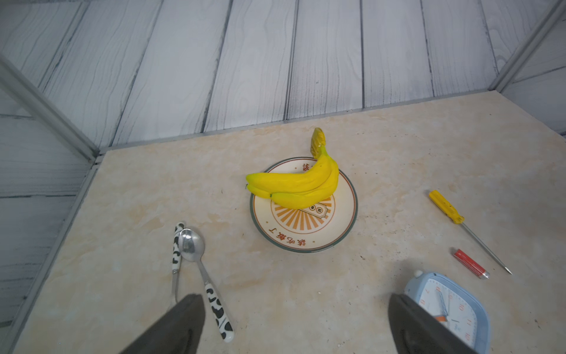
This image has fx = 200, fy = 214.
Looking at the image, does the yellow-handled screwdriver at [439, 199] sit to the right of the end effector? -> yes
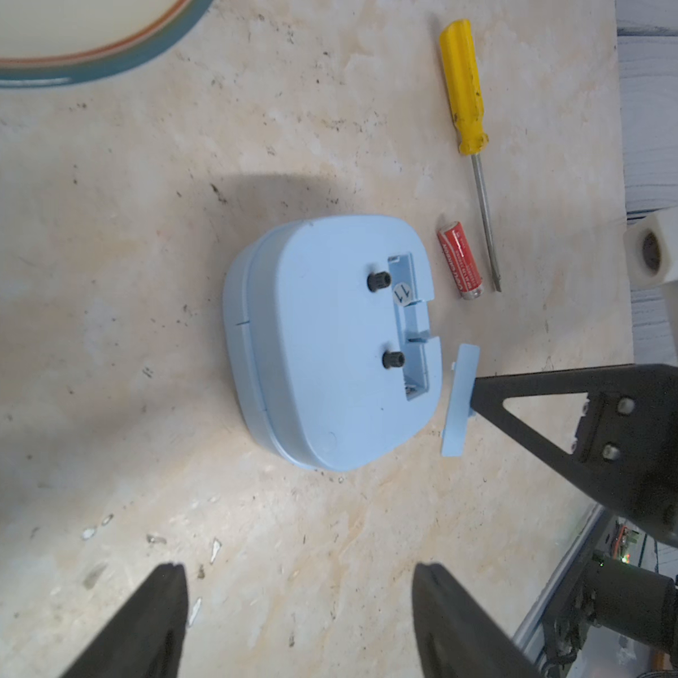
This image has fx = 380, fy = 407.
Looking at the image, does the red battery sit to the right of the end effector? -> yes
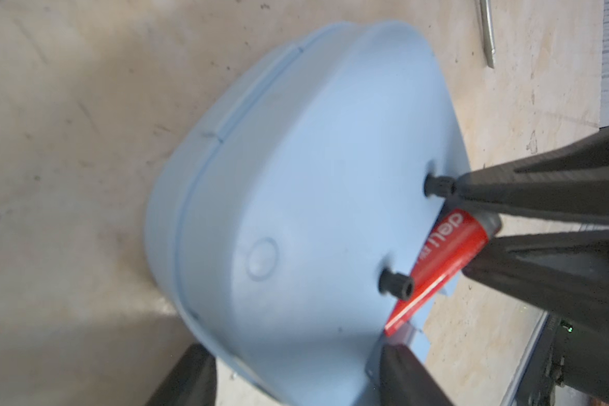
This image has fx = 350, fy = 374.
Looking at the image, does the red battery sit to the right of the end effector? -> yes
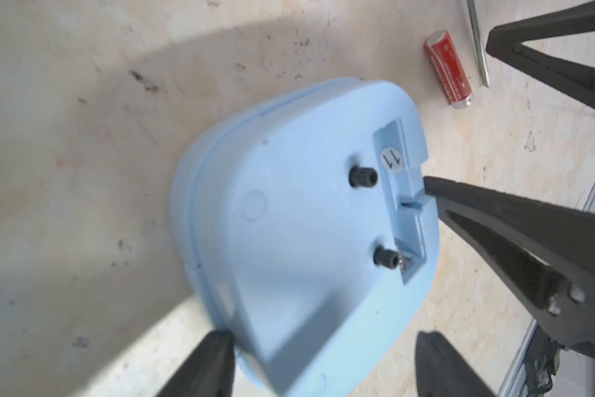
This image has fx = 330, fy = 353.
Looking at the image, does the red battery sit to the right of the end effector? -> yes
